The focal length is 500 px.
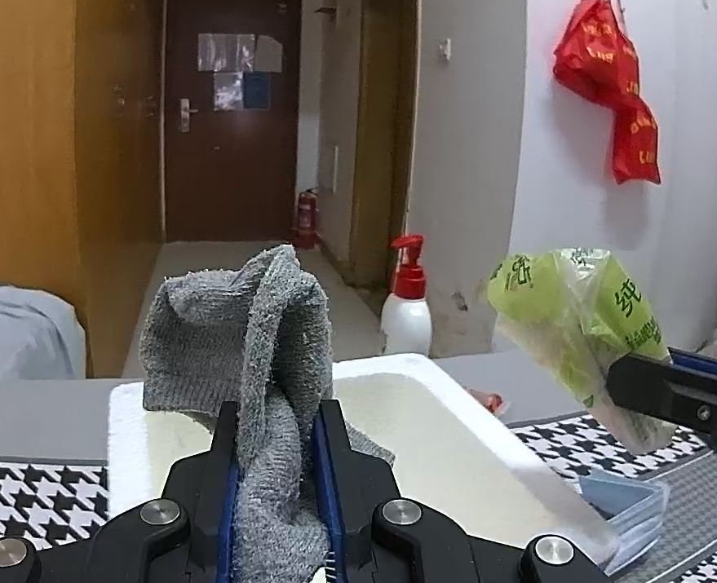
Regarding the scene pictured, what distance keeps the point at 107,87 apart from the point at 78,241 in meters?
0.655

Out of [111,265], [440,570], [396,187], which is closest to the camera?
[440,570]

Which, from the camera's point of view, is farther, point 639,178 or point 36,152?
point 639,178

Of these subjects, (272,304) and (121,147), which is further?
(121,147)

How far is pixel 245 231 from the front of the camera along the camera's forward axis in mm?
3900

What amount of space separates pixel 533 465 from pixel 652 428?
0.062m

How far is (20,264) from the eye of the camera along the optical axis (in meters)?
1.205

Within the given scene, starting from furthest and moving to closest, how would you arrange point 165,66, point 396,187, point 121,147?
point 165,66 → point 396,187 → point 121,147

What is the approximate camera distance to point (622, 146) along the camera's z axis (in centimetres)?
145.0

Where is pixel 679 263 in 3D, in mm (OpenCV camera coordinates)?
(1343, -107, 1776)

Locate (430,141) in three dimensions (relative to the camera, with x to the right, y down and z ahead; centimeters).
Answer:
(30.7, -60.9, 198.9)

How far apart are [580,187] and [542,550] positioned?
1638mm

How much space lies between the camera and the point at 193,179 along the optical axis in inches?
143.49

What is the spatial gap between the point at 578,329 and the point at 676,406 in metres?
0.045

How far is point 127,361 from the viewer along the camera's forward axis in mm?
1973

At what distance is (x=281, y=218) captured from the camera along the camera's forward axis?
155.62 inches

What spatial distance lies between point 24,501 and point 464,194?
65.40 inches

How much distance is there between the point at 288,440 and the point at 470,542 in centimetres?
4.3

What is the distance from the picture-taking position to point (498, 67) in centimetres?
145.8

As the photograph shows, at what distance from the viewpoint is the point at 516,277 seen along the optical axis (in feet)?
0.568

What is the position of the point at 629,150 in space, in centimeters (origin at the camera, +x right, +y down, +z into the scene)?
(90.3, -44.7, 143.0)

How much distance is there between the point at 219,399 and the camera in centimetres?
11.6

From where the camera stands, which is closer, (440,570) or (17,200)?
(440,570)
